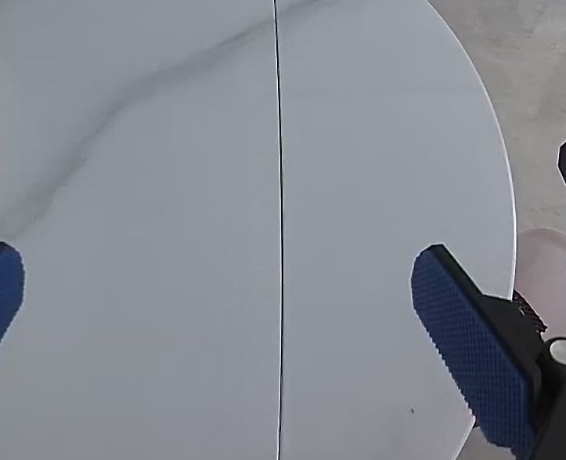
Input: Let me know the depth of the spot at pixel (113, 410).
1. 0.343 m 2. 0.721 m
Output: 1. 0.343 m
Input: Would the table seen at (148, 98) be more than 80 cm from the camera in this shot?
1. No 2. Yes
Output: 1. No
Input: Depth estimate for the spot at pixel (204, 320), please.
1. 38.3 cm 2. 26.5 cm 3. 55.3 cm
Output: 1. 38.3 cm
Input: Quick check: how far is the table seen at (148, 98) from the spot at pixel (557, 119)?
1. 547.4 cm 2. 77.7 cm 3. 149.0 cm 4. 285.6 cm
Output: 3. 149.0 cm
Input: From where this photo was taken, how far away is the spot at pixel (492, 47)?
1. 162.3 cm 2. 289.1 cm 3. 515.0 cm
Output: 1. 162.3 cm
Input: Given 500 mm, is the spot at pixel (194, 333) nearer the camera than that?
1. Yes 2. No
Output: 1. Yes
